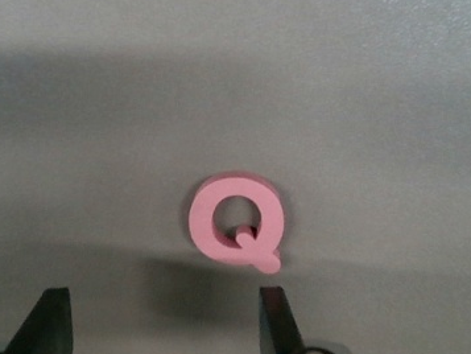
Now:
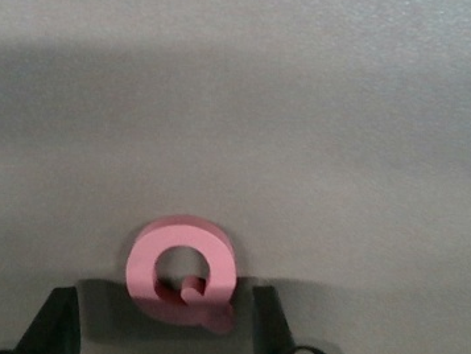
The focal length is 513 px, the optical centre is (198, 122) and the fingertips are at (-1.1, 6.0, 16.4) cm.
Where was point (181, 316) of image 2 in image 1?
[235, 256]
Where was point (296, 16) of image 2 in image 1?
out of view
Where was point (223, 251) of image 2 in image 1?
[275, 206]
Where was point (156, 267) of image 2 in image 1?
[214, 214]
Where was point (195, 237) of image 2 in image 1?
[252, 189]
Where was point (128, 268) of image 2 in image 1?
[191, 214]
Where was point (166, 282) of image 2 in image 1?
[222, 228]
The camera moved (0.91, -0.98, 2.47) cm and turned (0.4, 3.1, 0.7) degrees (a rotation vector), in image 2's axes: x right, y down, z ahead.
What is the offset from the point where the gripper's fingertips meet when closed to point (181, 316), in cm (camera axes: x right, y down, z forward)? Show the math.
Match in image 1: (235, 256)
Lens distortion: small
With the camera's turn undone = (235, 256) rotated by (-0.4, -3.1, -0.7) degrees = (209, 259)
Disparity in y = 259 - 316 = -57 px
Pixels from centre = 259 - 122 = 137 px
Depth = (focal length * move down - pixels from centre * move ahead) / disparity = (513 * (-0.98) - 137 * 2.47) / (-57) = (-502.74 - 338.39) / (-57) = -841.13 / (-57) = 14.8 cm
Right of the camera = (x - centre x) * depth / focal length = (181 - 198) * 14.8 / 513 = -0.5 cm
Down from the camera = (y - centre y) * depth / focal length = (316 - 122) * 14.8 / 513 = 5.6 cm
From the fingertips = (right, down, depth) - fingertips = (-0.5, 5.6, 14.8) - (-1.1, 6.0, 16.4) = (0.6, -0.4, -1.6) cm
Between the fingers? yes
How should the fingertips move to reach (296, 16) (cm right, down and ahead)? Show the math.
Match in image 1: out of view, so can't triangulate
Estimated depth ≈ 14.4 cm
Right of the camera = (x - centre x) * depth / focal length = (296 - 198) * 14.4 / 513 = 2.8 cm
Down from the camera = (y - centre y) * depth / focal length = (16 - 122) * 14.4 / 513 = -3.0 cm
From the fingertips = (right, down, depth) - fingertips = (2.8, -3.0, 14.4) - (-1.1, 6.0, 16.4) = (3.9, -9.0, -2.0) cm
Between the fingers? no
